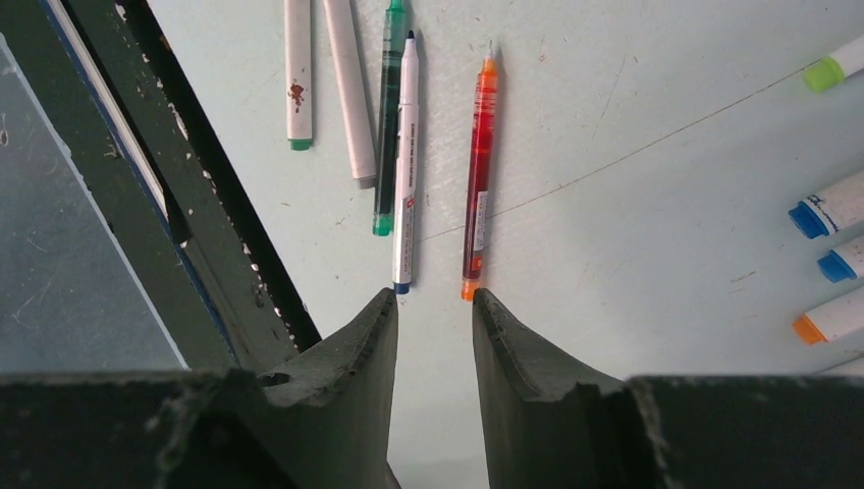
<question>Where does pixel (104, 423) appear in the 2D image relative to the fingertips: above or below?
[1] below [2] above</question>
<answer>[1]</answer>
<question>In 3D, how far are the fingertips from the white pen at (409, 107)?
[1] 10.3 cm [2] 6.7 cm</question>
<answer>[1]</answer>
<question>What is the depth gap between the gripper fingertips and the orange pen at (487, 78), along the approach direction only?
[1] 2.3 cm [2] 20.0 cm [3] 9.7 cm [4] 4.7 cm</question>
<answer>[3]</answer>
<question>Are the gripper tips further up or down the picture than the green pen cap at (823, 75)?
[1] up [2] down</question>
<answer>[2]</answer>
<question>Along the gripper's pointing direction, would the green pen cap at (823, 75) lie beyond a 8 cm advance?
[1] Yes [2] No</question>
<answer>[2]</answer>
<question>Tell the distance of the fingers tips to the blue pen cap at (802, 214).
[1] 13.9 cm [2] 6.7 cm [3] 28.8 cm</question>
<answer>[1]</answer>
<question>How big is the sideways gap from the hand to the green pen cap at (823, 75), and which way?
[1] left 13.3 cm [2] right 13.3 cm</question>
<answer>[2]</answer>
